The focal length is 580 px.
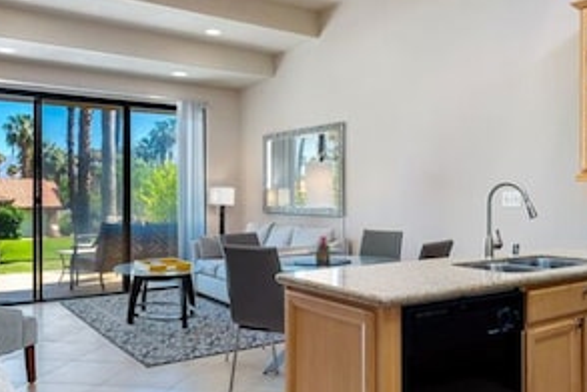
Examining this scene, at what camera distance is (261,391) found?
3607mm

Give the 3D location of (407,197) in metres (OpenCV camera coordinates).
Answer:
(1.04, 0.01, 5.11)

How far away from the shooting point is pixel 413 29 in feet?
16.5

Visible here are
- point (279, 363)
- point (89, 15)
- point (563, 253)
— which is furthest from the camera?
point (89, 15)

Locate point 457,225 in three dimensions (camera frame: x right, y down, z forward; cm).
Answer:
(134, 24, 456)

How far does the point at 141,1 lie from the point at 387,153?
103 inches

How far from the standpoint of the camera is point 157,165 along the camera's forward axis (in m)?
7.77

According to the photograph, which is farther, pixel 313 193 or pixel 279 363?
pixel 313 193

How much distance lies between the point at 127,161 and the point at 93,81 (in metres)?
1.03

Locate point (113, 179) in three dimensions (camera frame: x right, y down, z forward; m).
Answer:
(-2.16, -0.21, 7.46)

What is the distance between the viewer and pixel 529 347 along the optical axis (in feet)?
7.09

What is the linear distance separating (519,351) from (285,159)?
16.6ft

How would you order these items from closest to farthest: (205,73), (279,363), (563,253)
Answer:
1. (563,253)
2. (279,363)
3. (205,73)

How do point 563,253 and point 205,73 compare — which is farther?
point 205,73

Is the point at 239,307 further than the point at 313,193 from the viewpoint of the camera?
No

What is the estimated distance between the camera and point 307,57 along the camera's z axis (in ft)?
21.8

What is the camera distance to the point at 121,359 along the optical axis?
14.4 ft

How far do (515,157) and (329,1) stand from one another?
9.56ft

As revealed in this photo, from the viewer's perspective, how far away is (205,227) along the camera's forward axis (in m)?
7.83

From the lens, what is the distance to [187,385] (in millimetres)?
3742

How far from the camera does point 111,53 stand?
6302mm

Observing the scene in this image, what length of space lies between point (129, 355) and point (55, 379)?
1.93 ft

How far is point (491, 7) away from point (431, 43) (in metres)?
0.67
